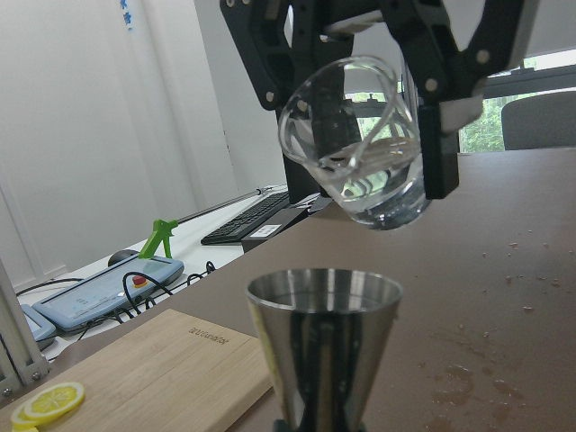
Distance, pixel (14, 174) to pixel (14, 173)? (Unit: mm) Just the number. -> 5
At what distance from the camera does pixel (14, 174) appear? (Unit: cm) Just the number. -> 222.0
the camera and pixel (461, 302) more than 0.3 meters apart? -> Yes
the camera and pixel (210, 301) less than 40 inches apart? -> Yes
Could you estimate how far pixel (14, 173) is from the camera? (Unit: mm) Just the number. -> 2220
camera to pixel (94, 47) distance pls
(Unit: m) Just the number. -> 2.505
